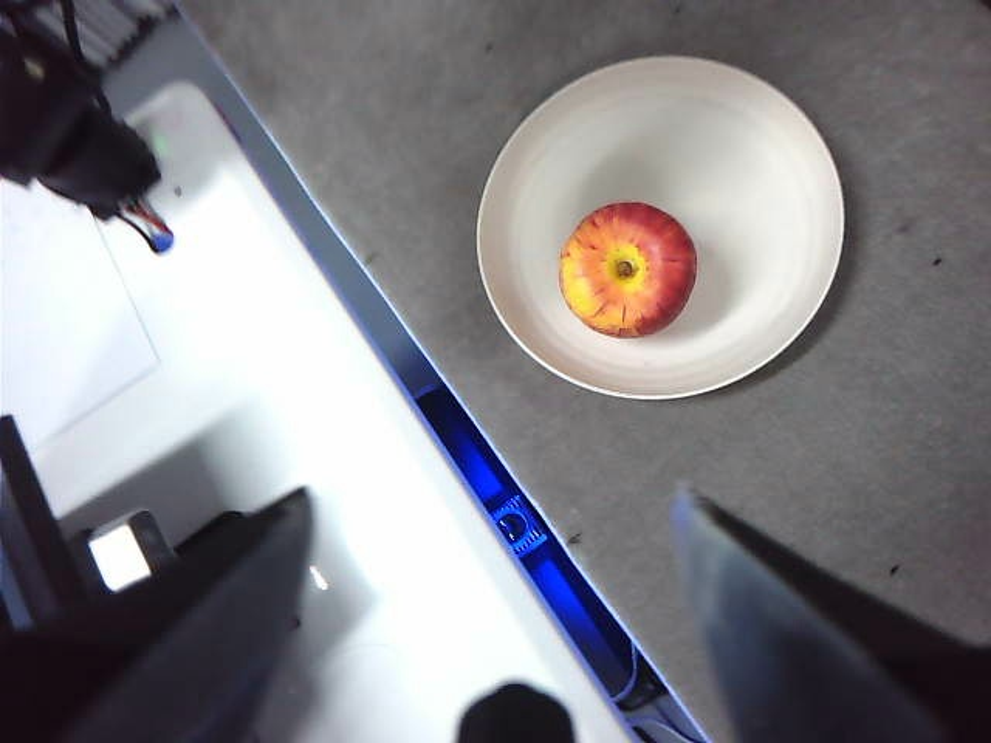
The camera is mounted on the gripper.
In a list sorted by increasing x-coordinate, would an object exactly at the image centre come after or before the plate seen at column 692, row 138?
before
Suppose the length of the plate seen at column 692, row 138 minus the length of the apple came out below zero. Must something have gone wrong?
yes
